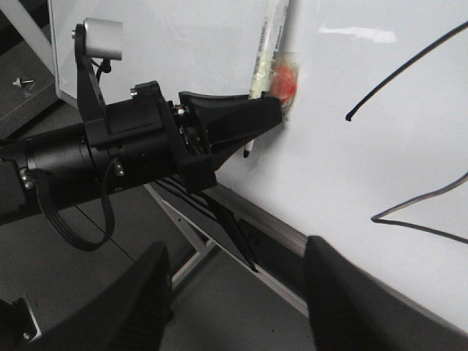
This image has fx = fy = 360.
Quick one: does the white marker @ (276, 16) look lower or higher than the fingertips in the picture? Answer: The white marker @ (276, 16) is higher in the picture.
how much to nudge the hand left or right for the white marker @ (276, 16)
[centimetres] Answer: About 3.0 centimetres right, I think.
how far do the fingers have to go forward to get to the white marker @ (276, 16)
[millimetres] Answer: About 178 millimetres along the axis.
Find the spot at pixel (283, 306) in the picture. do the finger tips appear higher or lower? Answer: The finger tips are higher in the picture.
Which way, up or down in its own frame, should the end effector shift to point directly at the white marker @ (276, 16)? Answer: It's up in the gripper's frame.
